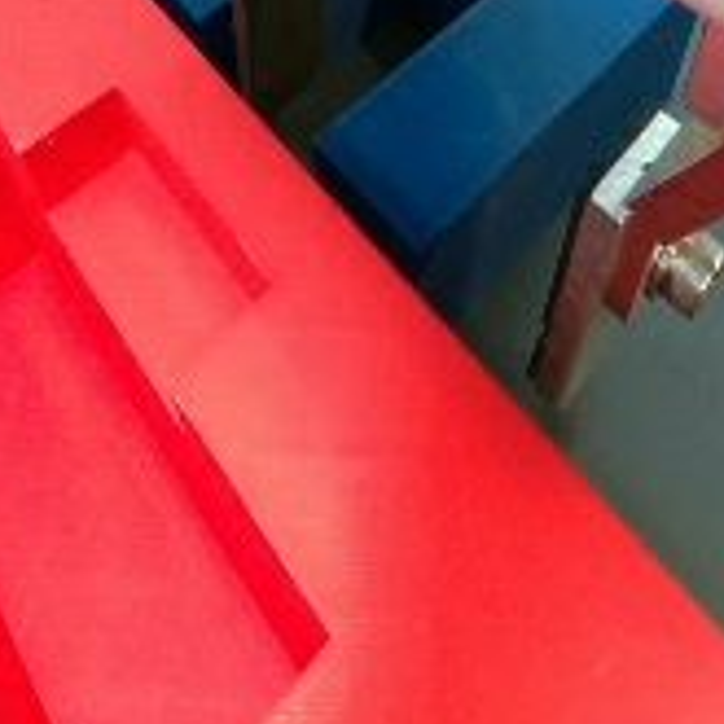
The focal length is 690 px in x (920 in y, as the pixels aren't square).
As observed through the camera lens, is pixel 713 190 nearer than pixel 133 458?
Yes

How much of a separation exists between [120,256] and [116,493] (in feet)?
0.130

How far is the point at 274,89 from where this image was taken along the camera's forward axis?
0.180 meters

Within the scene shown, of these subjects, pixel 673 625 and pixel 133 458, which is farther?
pixel 133 458

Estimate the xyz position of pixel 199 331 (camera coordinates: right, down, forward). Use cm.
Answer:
(-2.3, -0.3, 9.9)

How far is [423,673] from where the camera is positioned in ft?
0.228

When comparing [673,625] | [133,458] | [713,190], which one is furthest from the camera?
[133,458]

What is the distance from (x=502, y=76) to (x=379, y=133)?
29 mm

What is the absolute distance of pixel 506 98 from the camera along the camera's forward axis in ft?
0.459

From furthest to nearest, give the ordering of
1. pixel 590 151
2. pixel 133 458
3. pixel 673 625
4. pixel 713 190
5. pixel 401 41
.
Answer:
pixel 401 41 > pixel 590 151 > pixel 133 458 > pixel 713 190 > pixel 673 625

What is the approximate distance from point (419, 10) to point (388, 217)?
0.088 m

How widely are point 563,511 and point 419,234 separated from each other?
2.30 inches

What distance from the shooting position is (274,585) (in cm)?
9.0

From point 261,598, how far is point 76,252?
1.97 inches

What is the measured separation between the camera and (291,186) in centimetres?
9.8

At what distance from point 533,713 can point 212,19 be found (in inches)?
5.27

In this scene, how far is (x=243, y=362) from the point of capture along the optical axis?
0.282ft

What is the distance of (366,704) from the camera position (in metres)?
0.069

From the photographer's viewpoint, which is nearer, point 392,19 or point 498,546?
point 498,546

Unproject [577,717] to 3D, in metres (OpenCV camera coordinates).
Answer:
(0.021, 0.026, 0.068)

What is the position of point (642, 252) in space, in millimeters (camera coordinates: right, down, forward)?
(47, -14, 115)

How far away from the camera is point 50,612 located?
0.120 meters

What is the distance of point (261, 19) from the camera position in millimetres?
166
